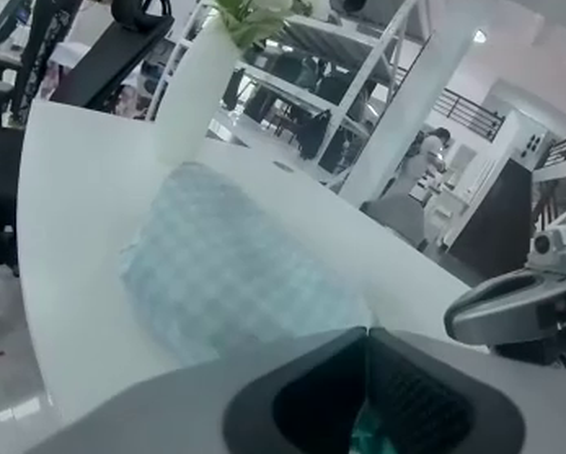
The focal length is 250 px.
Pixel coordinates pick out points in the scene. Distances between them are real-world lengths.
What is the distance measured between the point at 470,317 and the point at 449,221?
3.617 meters

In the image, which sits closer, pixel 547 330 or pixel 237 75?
pixel 547 330

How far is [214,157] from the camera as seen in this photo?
0.450 meters

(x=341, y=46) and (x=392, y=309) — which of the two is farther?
(x=341, y=46)

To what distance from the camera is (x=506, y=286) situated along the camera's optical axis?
0.498 feet

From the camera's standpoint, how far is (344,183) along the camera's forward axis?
1633 mm

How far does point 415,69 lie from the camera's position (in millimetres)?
1265

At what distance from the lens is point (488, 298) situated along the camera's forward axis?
0.506 feet

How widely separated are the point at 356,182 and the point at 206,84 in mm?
1427

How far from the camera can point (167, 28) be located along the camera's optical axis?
1.818 feet

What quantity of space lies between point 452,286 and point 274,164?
1.642 feet

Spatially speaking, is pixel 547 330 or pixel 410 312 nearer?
pixel 547 330

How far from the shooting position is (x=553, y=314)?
0.094 meters

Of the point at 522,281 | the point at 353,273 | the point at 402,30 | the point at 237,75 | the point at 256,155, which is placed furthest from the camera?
the point at 237,75

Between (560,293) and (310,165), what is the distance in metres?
1.257

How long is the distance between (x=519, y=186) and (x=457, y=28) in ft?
17.152

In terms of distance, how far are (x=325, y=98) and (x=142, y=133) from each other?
49.80 inches

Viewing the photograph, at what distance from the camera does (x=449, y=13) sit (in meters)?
1.061

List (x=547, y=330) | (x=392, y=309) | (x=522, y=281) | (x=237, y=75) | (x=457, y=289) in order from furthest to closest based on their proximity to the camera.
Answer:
(x=237, y=75), (x=457, y=289), (x=392, y=309), (x=522, y=281), (x=547, y=330)

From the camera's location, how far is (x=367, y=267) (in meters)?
0.334

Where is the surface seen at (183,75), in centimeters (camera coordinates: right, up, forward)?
(-13.2, 17.9, 28.1)

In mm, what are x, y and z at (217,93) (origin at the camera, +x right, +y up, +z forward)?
(-95, 174, 316)

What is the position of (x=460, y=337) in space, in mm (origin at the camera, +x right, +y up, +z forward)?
(112, -78, 128)
